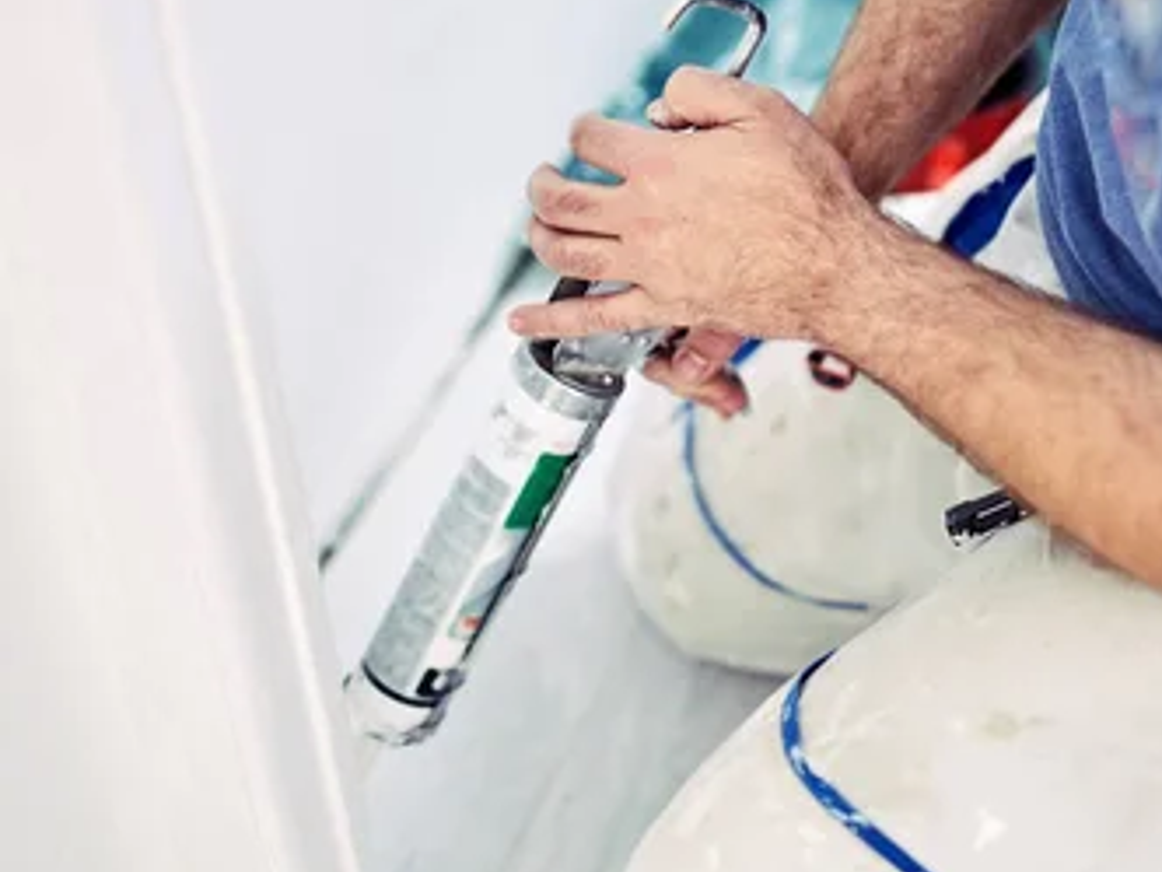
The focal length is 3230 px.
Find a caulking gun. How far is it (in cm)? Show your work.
Pixel: (509, 488)
Opposite edges: (383, 740), (754, 5)
Apparent size = sqrt((754 - 383)**2 + (740 - 5)**2) = 823 px
True size ~ 33.1 cm
Depth = focal length * true size / apparent size = 3230 * 33.1 / 823 = 129.9 cm
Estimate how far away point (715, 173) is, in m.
1.192
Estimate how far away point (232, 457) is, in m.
1.149
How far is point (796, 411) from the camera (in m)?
1.479
